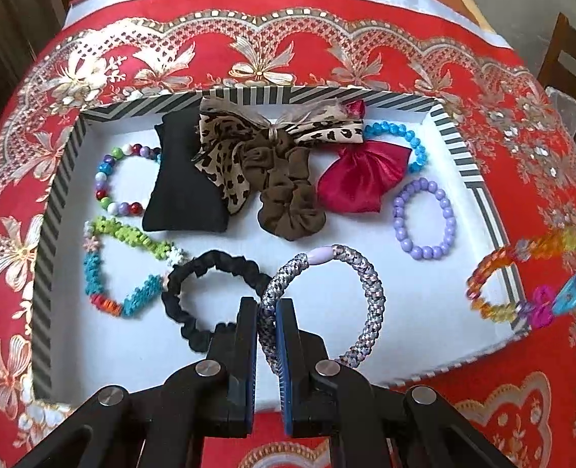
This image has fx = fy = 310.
The photo places the brown scrunchie seen at x=291, y=202 at a depth of 0.208 m.
The range from the camera to the black pouch seen at x=182, y=187 is 0.191 m.
The scene depth at the black scrunchie seen at x=187, y=304 is 0.189 m.
The red bow seen at x=362, y=177 and the spot at pixel x=426, y=360 differ in depth, and the closer of them is the spot at pixel x=426, y=360.
